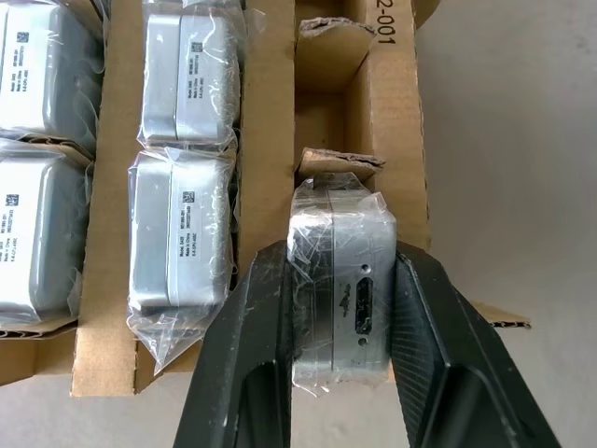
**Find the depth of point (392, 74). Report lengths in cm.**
Around 12.6 cm.

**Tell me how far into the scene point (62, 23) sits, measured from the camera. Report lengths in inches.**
I'd say 4.1 in.

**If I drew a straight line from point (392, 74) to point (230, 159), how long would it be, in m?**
Somewhere around 0.064 m.

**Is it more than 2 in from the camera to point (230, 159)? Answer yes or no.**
Yes.

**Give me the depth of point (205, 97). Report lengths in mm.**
It's about 104 mm away.

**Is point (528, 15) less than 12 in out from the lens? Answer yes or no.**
Yes.

